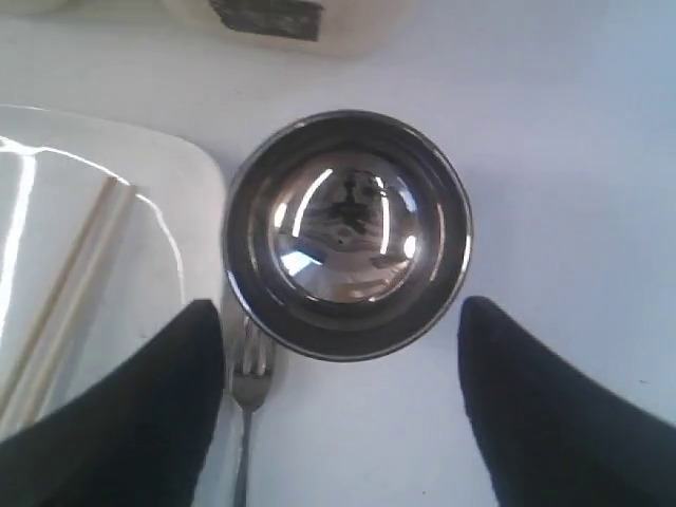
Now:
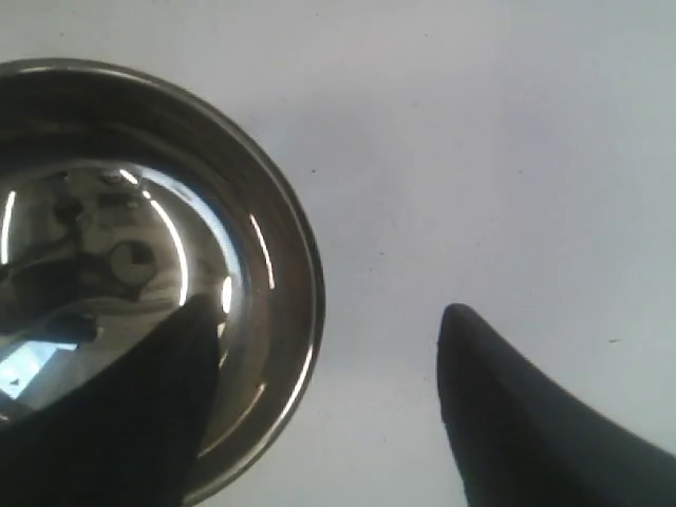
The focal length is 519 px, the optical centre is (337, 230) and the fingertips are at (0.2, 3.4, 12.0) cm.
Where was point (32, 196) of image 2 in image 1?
[337, 175]
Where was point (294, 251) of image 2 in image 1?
[460, 232]
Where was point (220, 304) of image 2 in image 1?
[403, 251]
